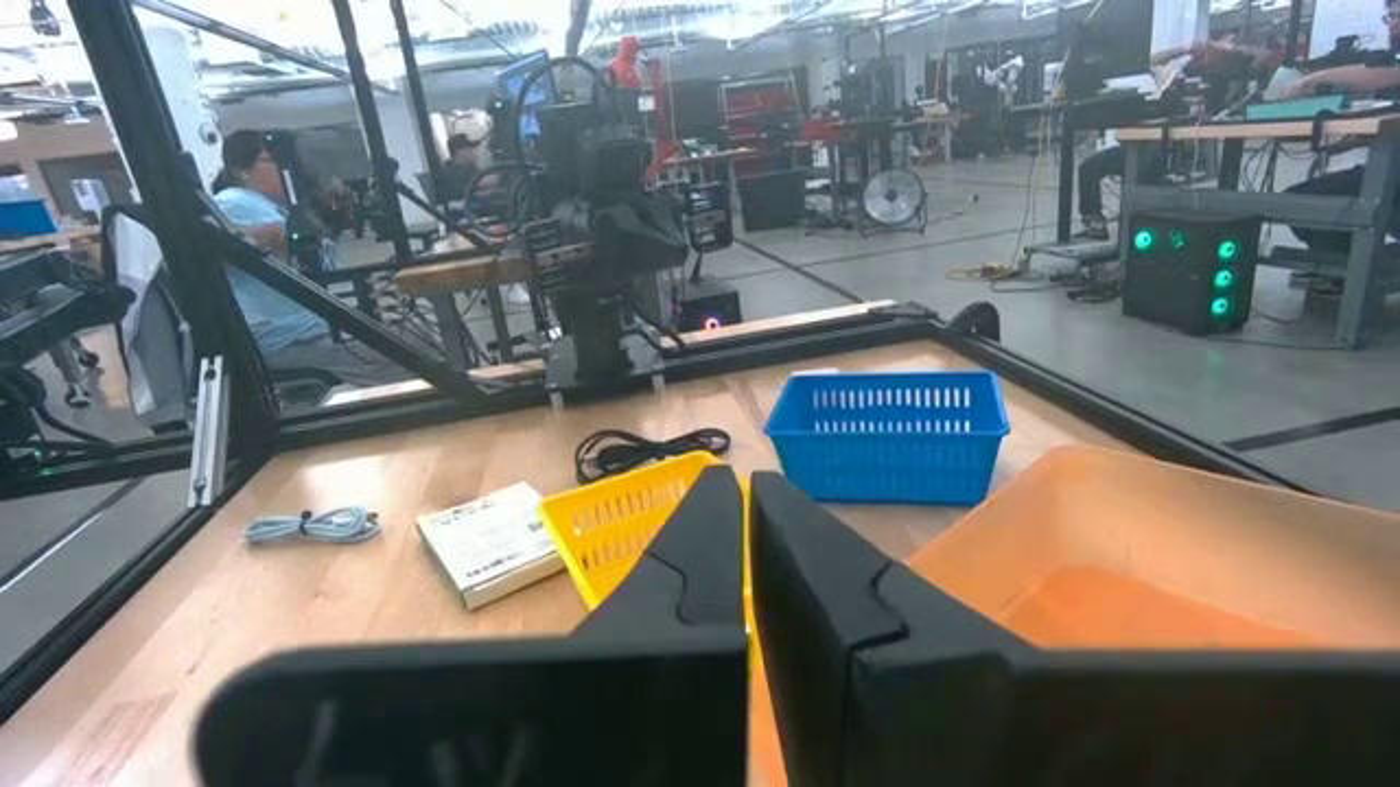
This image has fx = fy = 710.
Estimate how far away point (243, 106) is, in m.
3.31
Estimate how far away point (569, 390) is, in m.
0.74
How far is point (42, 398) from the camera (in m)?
0.72
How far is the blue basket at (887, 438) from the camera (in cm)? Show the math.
True size ≈ 14.0 cm
Edges: (771, 438), (1000, 438)
Size in pixels = 1000 − 771 = 229 px
Depth = focal length × true size ÷ size in pixels = 710 × 14.0 ÷ 229 = 43.4 cm
